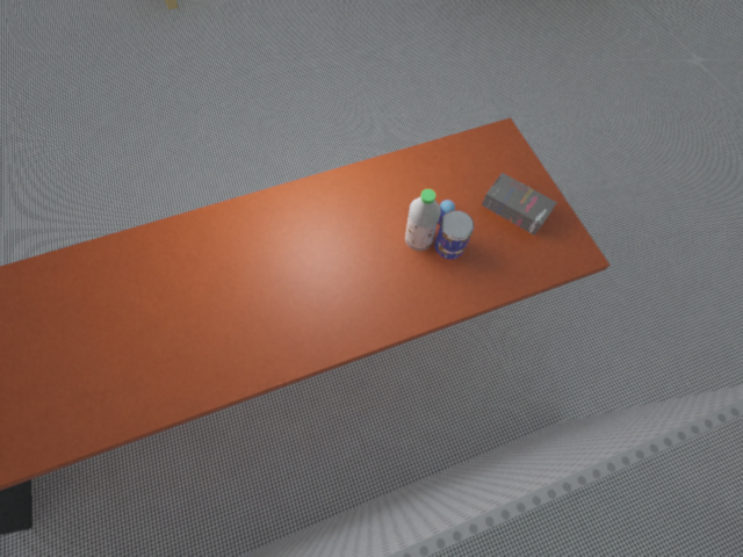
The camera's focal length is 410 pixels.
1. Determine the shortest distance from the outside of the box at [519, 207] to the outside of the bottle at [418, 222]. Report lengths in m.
0.161 metres
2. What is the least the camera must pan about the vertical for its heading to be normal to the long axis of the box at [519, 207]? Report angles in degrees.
36 degrees
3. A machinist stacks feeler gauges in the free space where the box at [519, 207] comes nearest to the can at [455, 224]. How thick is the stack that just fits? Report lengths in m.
0.117 metres
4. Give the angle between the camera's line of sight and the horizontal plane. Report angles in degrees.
66 degrees
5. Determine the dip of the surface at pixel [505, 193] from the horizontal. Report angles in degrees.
0 degrees
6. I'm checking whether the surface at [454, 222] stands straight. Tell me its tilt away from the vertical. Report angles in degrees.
90 degrees
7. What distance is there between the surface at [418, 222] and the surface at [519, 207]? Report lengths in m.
0.286 metres
